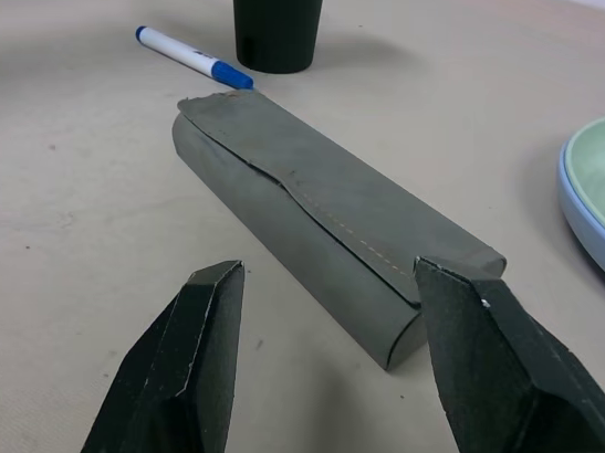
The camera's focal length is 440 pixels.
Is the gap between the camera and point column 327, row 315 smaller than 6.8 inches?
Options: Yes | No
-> Yes
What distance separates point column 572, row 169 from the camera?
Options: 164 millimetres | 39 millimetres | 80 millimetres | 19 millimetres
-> 164 millimetres
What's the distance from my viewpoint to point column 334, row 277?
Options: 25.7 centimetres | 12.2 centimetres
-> 12.2 centimetres
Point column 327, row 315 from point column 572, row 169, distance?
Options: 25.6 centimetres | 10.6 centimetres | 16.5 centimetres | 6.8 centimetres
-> 10.6 centimetres
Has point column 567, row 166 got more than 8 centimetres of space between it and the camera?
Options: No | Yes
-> Yes
